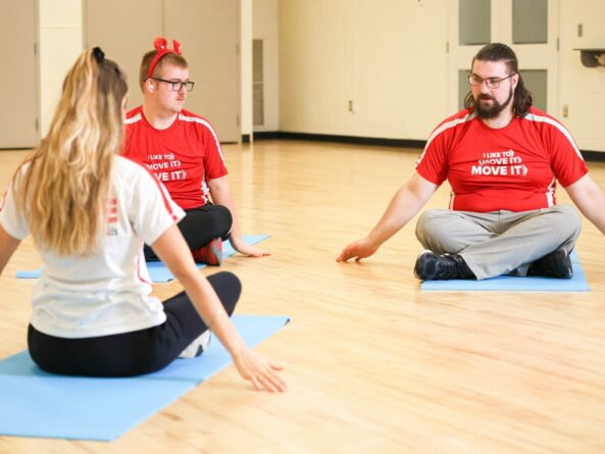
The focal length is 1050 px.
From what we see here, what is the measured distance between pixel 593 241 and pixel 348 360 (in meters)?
2.46

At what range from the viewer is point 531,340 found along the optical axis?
10.2ft

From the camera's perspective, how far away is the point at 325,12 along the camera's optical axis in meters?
12.3

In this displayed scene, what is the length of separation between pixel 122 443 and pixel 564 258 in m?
2.28

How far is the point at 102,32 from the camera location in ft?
36.0

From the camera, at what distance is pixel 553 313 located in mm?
3446

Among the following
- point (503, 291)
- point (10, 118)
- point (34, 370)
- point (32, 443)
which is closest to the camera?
point (32, 443)

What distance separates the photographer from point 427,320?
132 inches

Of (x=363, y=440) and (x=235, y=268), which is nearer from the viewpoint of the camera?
(x=363, y=440)

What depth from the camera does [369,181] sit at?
8051 mm

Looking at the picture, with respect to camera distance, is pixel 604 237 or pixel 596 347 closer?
pixel 596 347

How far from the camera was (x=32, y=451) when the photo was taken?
214cm

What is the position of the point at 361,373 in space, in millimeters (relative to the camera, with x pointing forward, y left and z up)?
(2759, -156, -387)

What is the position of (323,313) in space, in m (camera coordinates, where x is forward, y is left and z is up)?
(3.51, -0.07, -0.29)

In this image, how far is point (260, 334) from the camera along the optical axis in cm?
313

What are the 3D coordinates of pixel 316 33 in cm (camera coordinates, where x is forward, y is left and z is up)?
(1242, -17, 230)

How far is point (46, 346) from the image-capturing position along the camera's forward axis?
253 cm

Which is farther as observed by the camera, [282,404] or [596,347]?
[596,347]

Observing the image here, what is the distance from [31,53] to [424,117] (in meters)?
4.18

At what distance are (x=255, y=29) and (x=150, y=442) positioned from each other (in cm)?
1091

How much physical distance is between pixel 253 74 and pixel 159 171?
8685mm

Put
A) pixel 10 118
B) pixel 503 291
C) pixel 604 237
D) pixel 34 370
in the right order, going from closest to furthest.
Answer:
pixel 34 370 → pixel 503 291 → pixel 604 237 → pixel 10 118

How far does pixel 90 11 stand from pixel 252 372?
906 centimetres
